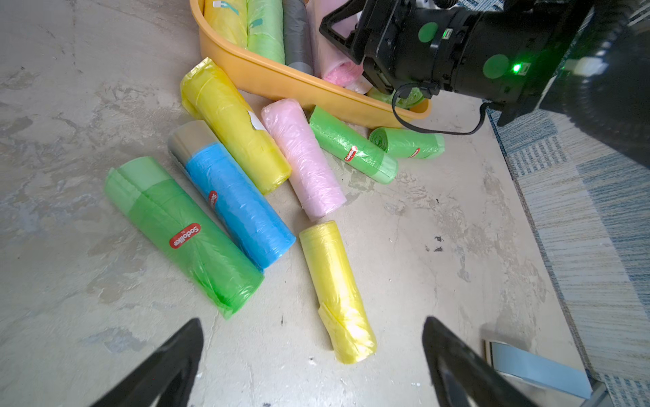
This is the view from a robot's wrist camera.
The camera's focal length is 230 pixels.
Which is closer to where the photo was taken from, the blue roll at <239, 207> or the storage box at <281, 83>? The blue roll
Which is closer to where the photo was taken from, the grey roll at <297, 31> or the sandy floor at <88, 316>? The sandy floor
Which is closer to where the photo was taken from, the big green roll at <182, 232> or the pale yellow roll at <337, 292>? The big green roll
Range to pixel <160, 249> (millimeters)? Approx. 188 millimeters
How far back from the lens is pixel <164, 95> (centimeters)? Approx. 25.1 centimeters
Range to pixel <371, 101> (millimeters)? Approx. 293 millimeters
